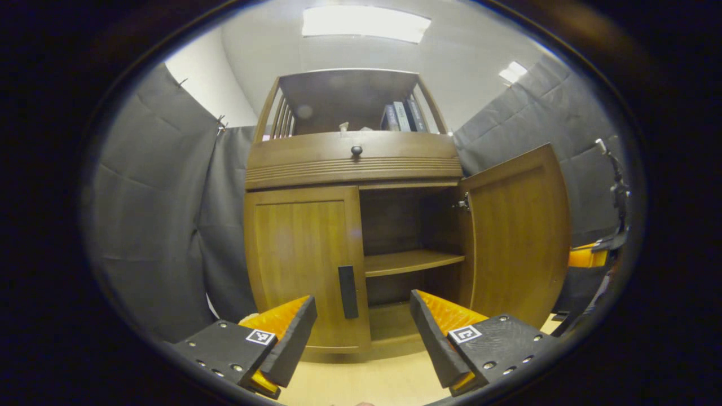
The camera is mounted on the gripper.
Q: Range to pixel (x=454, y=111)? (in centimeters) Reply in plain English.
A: The camera is 68.4 cm from pixel (x=454, y=111).
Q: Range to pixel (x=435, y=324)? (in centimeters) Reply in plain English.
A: The camera is 7.6 cm from pixel (x=435, y=324).
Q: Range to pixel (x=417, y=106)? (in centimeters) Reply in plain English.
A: The camera is 34.0 cm from pixel (x=417, y=106).
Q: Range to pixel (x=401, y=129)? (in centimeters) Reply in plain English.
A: The camera is 32.0 cm from pixel (x=401, y=129).
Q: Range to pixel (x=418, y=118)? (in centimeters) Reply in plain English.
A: The camera is 33.1 cm from pixel (x=418, y=118).
